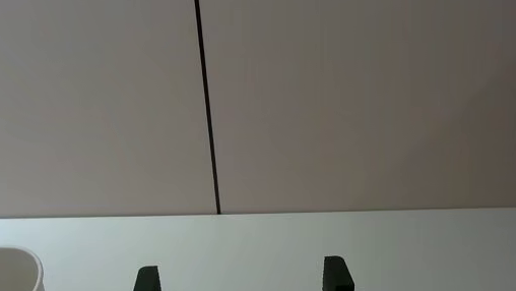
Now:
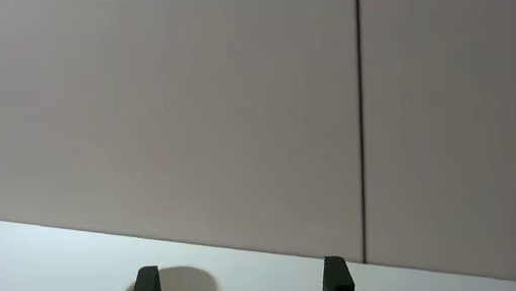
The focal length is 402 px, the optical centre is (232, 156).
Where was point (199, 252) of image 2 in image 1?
[36, 227]
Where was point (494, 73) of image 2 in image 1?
[330, 7]
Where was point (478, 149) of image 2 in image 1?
[319, 86]
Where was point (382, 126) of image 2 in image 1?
[227, 66]
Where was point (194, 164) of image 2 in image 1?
[15, 122]
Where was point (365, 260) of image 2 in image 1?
[219, 211]
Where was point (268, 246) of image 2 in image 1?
[117, 209]
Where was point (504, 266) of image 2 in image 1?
[344, 198]
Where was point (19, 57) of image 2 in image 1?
out of view
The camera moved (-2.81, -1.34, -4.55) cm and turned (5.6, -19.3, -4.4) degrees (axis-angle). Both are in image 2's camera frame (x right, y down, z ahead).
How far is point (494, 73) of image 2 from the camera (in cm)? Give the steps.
Match in image 1: (330, 7)
Lens distortion: small
Corrected for the turn = (330, 7) rotated by (-5.6, 19.3, 4.4) degrees = (499, 45)
Shift in y = 45 - 73 = -28 px
Pixels from centre = 45 - 156 = -111 px
Depth = (focal length · move down - pixels from centre · move ahead) / shift = (402 · (-1.34) - (-111) · (-4.55)) / (-28) = (-538.68 - 505.05) / (-28) = -1043.73 / (-28) = 37.3 cm
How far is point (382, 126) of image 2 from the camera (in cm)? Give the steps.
Match in image 1: (227, 66)
Lens distortion: small
Corrected for the turn = (227, 66) rotated by (-5.6, 19.3, 4.4) degrees = (372, 108)
Shift in y = 108 - 126 = -18 px
Pixels from centre = 108 - 156 = -48 px
Depth = (focal length · move down - pixels from centre · move ahead) / shift = (402 · (-1.34) - (-48) · (-4.55)) / (-18) = (-538.68 - 218.4) / (-18) = -757.08 / (-18) = 42.1 cm
